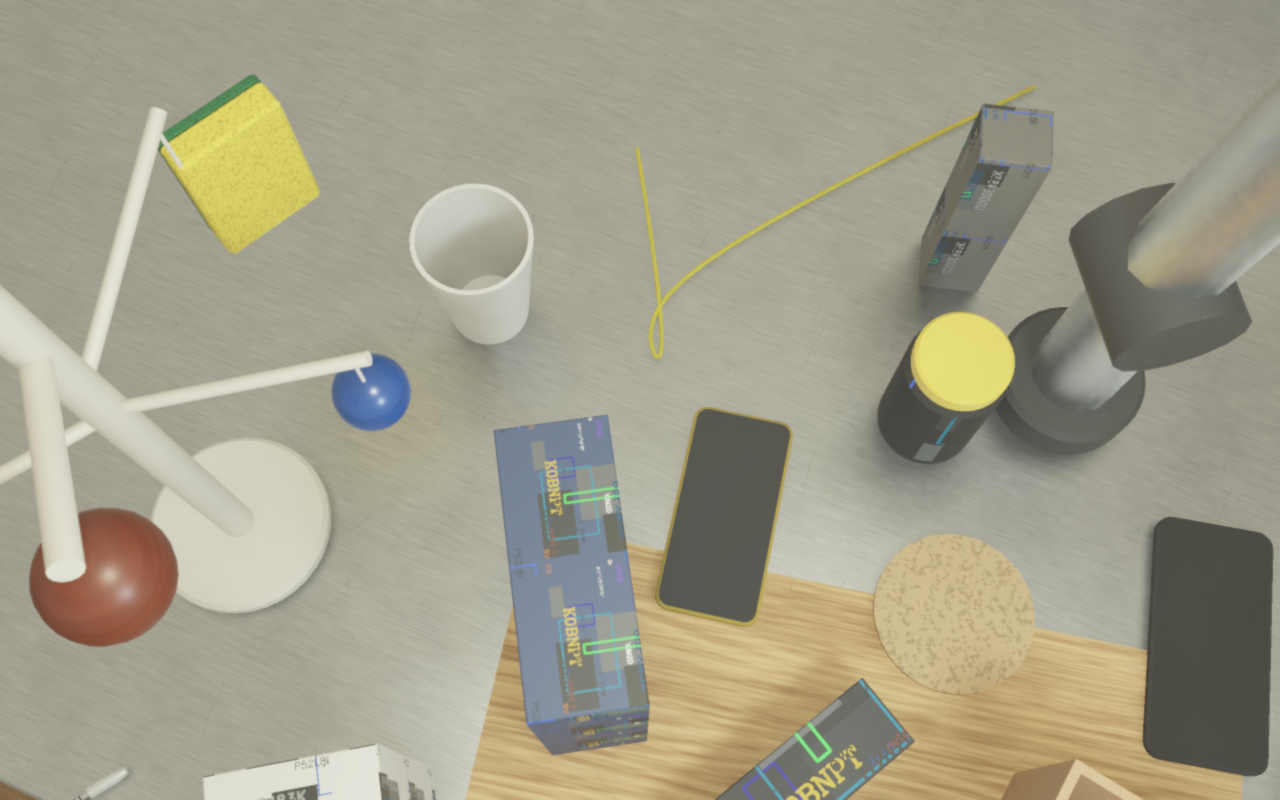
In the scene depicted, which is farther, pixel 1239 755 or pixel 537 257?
pixel 537 257

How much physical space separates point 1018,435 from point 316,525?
0.474 meters

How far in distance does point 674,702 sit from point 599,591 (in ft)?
0.680

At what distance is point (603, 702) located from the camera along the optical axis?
2.037ft

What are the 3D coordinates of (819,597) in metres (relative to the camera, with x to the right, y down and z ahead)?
(0.118, 0.129, 0.840)

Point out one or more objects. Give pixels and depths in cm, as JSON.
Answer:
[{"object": "jar", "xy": [945, 387], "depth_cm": 76.2}, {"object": "phone", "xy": [724, 517], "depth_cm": 85.0}]

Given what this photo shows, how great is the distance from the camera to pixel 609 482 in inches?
25.91

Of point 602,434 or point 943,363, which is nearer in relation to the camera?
point 602,434

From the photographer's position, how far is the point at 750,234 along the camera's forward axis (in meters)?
0.927

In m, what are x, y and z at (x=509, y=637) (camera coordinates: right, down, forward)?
(-0.085, 0.154, 0.831)

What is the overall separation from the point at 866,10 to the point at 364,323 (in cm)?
45.5

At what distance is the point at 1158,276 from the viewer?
0.675m

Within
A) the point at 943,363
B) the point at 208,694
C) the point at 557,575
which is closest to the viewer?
the point at 557,575

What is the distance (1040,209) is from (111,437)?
0.651 m

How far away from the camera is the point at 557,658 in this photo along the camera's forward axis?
62.8 cm

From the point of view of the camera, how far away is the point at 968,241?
2.776 feet

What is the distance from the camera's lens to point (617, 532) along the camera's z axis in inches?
25.57

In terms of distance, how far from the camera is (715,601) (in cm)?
83.1
